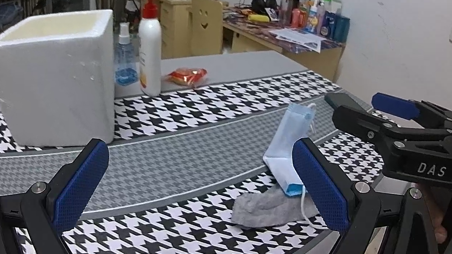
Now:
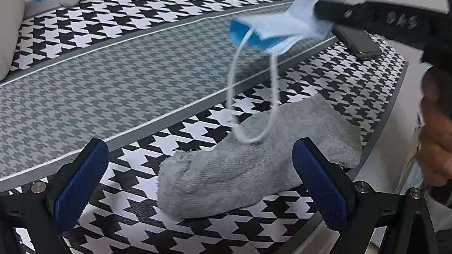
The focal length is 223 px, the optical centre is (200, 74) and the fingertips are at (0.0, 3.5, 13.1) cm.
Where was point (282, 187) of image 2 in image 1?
[298, 217]
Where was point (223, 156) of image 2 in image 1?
[267, 195]
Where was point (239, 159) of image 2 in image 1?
[275, 197]
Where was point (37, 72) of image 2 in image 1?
[139, 143]
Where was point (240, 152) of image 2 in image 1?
[276, 194]
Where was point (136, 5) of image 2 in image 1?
[204, 103]
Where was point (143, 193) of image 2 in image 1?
[219, 218]
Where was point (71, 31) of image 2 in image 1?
[159, 117]
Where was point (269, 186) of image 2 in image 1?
[291, 215]
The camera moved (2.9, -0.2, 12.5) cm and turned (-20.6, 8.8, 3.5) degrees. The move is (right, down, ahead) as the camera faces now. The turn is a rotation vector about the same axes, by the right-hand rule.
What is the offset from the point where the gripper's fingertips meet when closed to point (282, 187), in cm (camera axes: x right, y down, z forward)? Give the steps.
Same point in image 1: (298, 217)
Lens distortion: too large to triangulate
Depth by eye ≈ 12.8 cm
Right of the camera ≈ 5.5 cm
Down from the camera ≈ 7.5 cm
Offset = (right, down, depth) − fingertips = (5.5, 7.5, 12.8) − (0.0, 3.5, 13.1) = (5.5, 4.0, -0.3) cm
Between the fingers? no
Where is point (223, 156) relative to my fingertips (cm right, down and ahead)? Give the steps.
Same point in image 1: (267, 195)
Lens distortion: too large to triangulate
Depth by eye ≈ 11.6 cm
Right of the camera ≈ 1.3 cm
Down from the camera ≈ 4.5 cm
Offset = (right, down, depth) − fingertips = (1.3, 4.5, 11.6) − (0.0, 3.5, 13.1) = (1.3, 1.0, -1.5) cm
Between the fingers? yes
